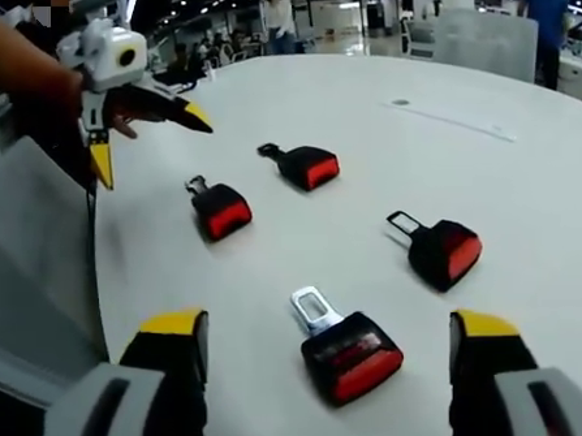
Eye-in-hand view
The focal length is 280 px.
What's the depth of the spot at column 110, row 29 in this frame? Answer: Somewhere near 0.205 m.
Depth check: which is nearer the camera, the spot at column 137, row 38 or the spot at column 307, row 61? Answer: The spot at column 137, row 38, I think.
Pick the farther one: the spot at column 313, row 34 or the spot at column 253, row 335. Answer: The spot at column 313, row 34 lies farther out.
Camera-to-spot at column 318, row 354 range? Answer: It's roughly 0.143 m from the lens.
What's the camera depth reading for the spot at column 462, row 4? Answer: The depth is 3.125 m.
Tell me how far it is between the spot at column 110, row 29 and the spot at column 137, row 38. Answer: About 0.040 m apart.
what is distance between the spot at column 313, row 34 and the spot at column 253, row 335 Answer: Best guess: 6.360 m.
